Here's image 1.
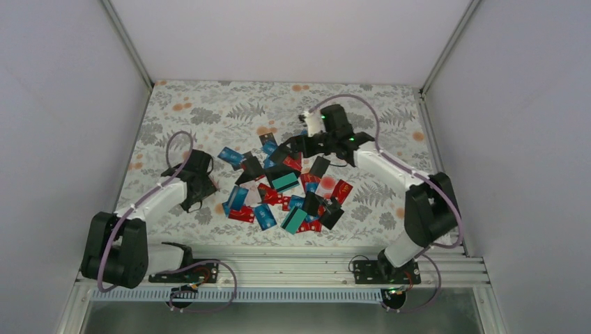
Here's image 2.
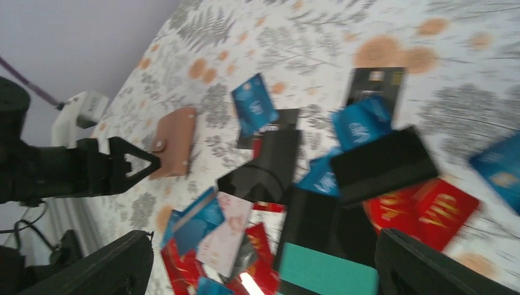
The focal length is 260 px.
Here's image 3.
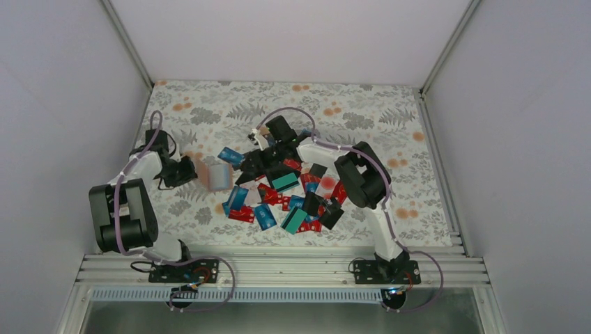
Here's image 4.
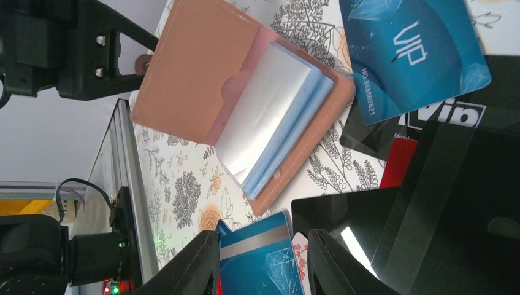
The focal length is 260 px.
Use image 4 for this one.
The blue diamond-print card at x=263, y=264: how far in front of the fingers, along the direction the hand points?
5.7 cm

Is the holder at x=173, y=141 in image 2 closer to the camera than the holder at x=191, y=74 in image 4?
no

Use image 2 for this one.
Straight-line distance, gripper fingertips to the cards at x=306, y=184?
18.6 cm

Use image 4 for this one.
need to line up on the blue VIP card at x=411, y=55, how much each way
right by 6.9 cm / up by 5.9 cm

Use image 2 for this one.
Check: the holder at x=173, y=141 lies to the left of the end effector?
yes

